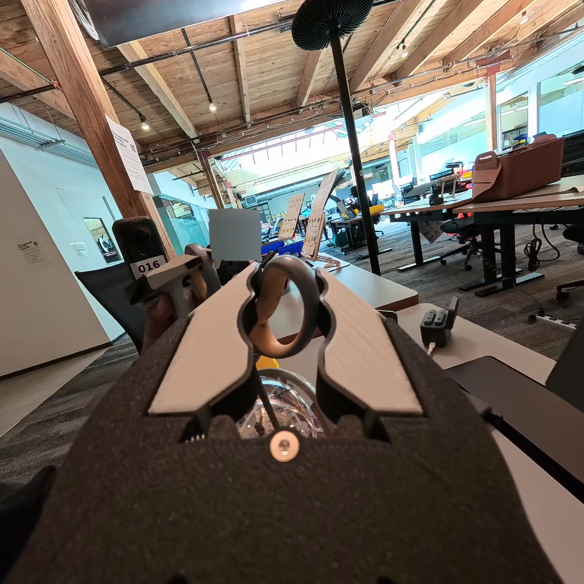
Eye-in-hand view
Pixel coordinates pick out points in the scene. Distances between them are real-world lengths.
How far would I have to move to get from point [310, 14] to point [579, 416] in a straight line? 1.70 m
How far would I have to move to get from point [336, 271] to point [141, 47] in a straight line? 3.91 m
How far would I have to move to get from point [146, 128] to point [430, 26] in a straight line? 5.38 m
